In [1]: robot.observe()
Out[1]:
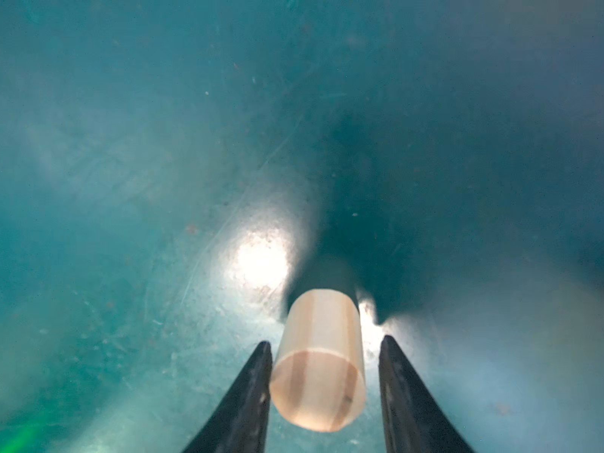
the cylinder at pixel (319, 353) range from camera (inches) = 3.1
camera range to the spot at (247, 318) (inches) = 4.5
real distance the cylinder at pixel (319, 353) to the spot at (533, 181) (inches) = 3.4
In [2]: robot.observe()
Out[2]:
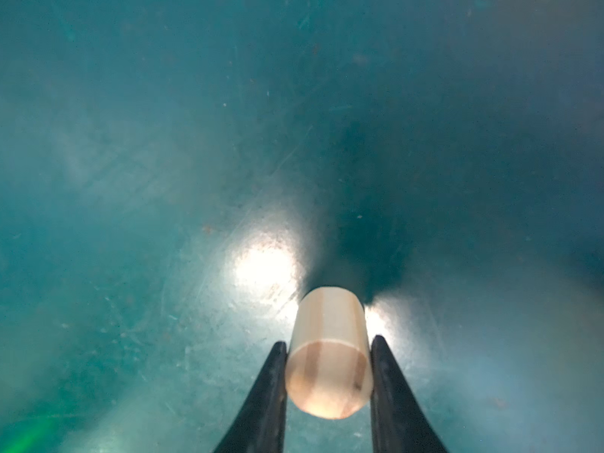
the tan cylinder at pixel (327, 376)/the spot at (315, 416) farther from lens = spot at (315, 416)
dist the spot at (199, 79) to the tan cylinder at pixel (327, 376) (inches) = 4.2
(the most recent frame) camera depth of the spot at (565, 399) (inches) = 4.2
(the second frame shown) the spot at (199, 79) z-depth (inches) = 3.7
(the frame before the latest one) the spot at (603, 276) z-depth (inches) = 3.3
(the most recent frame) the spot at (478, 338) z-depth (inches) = 4.1
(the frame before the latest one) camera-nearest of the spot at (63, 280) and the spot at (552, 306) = spot at (552, 306)
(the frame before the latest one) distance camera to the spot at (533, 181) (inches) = 3.1
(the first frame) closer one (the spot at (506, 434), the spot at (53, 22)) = spot at (53, 22)
